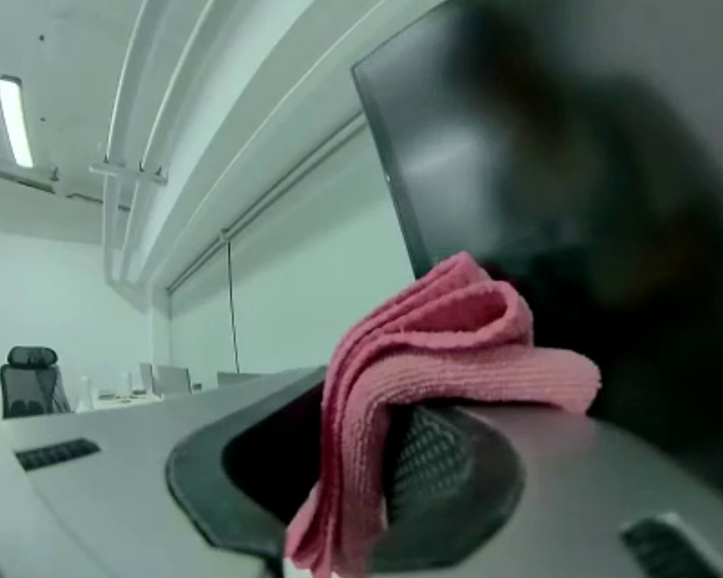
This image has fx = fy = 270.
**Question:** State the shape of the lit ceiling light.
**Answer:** Long, narrow rectangle

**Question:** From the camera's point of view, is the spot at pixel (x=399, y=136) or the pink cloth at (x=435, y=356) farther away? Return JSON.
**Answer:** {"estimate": "spot at pixel (x=399, y=136)"}

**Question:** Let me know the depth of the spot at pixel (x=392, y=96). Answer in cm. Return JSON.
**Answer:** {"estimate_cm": 11.2}

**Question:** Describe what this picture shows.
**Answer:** A folded pink cloth is held by a dark gripper in front of a dark, screen-like panel, with a white-walled office in the background.

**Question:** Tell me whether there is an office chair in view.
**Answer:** Yes, there is a dark office chair with a headrest at the left.

